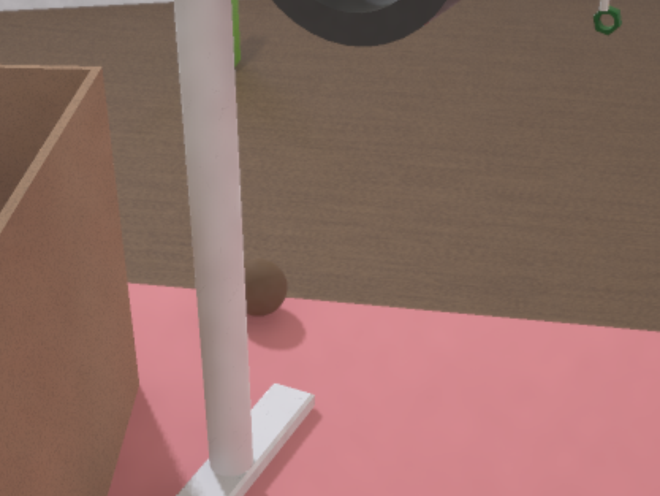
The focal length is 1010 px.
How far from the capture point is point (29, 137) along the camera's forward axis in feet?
1.933

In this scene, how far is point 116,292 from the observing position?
61.0 cm

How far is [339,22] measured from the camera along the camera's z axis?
436mm

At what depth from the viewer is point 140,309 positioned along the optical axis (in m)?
0.761

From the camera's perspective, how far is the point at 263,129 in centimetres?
288.5

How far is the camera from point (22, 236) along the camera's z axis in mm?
433

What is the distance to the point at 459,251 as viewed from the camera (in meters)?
2.280

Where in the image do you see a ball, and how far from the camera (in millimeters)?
(263, 287), 727 millimeters
